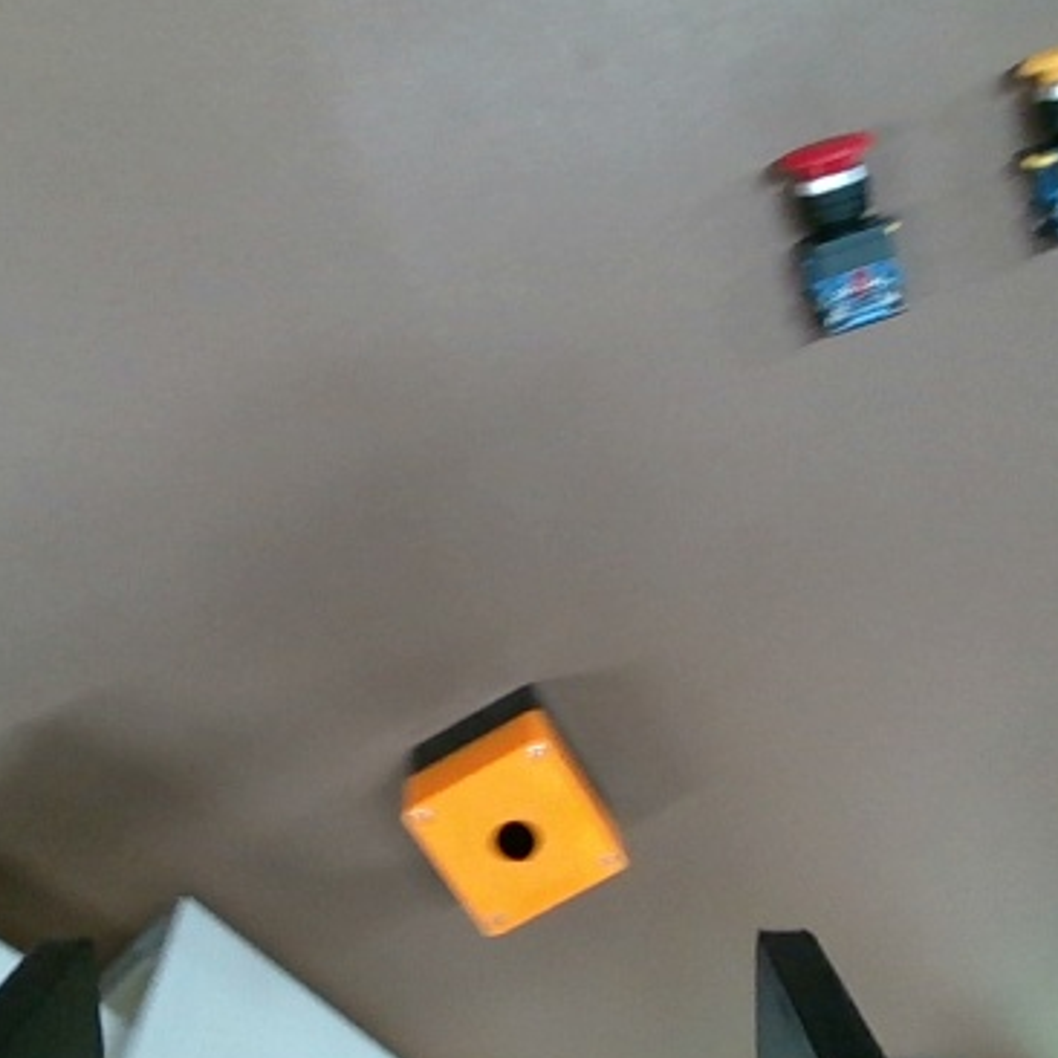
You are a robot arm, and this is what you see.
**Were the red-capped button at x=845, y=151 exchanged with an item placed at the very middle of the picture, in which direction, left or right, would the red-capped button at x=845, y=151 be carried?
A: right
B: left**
B

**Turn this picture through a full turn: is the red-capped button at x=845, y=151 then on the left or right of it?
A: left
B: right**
B

